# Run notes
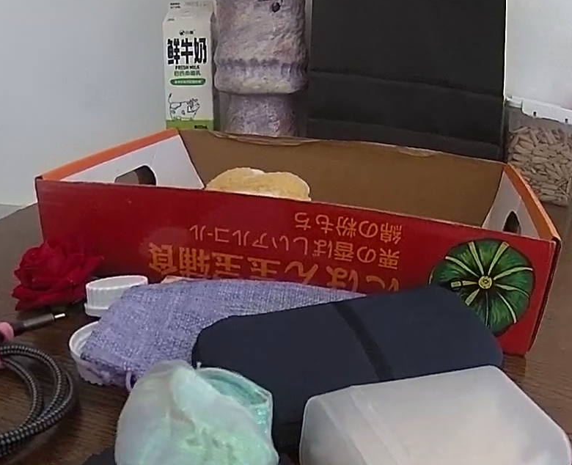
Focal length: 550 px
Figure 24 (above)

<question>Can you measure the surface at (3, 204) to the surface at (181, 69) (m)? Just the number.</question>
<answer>0.589</answer>
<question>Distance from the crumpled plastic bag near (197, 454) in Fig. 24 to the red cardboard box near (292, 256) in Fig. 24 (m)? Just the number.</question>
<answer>0.202</answer>
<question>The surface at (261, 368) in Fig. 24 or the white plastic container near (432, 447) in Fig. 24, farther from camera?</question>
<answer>surface at (261, 368) in Fig. 24</answer>
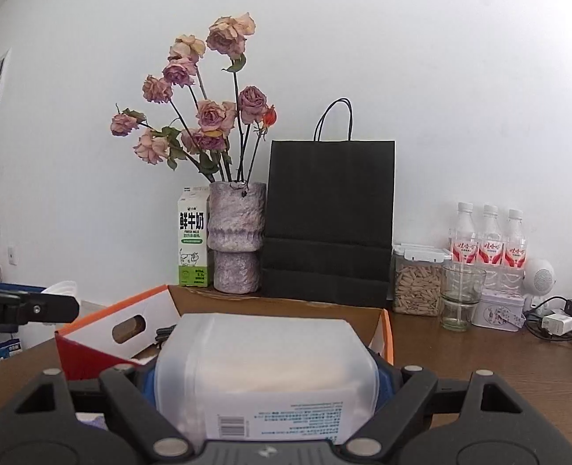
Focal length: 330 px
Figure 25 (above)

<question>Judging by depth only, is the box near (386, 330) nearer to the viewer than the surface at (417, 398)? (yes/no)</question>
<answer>no</answer>
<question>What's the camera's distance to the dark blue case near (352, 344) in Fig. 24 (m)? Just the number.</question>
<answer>0.228</answer>
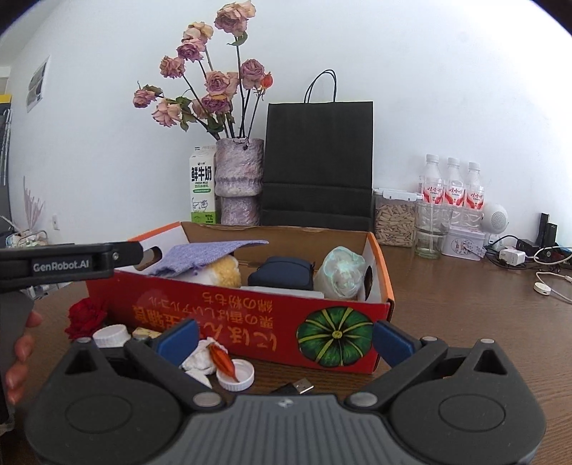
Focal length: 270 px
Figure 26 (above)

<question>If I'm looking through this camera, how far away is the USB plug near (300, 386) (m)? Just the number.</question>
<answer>0.189</answer>
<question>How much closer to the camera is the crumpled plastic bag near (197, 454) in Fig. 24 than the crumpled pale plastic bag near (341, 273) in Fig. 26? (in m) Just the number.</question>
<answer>0.184</answer>
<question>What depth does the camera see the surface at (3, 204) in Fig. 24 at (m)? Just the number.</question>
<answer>1.090</answer>
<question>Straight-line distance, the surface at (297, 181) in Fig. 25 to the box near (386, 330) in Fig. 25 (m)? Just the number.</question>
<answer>0.383</answer>
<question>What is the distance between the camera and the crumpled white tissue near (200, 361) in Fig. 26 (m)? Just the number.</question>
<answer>0.196</answer>
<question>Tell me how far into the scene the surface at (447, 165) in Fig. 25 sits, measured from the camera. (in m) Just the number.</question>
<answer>0.641</answer>
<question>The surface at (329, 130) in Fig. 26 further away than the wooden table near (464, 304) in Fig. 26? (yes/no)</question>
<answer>yes</answer>
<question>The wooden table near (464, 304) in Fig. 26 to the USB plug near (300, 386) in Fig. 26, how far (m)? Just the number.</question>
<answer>0.270</answer>
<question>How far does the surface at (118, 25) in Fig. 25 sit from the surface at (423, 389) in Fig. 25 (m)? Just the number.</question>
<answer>1.302</answer>
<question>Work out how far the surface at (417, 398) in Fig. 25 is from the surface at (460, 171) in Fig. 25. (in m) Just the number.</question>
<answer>0.684</answer>
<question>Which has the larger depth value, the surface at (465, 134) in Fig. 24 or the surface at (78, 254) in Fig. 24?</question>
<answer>surface at (465, 134) in Fig. 24</answer>
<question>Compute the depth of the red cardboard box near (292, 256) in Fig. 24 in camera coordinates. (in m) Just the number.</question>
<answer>0.309</answer>
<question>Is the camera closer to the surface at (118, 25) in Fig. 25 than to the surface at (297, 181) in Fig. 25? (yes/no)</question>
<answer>no</answer>
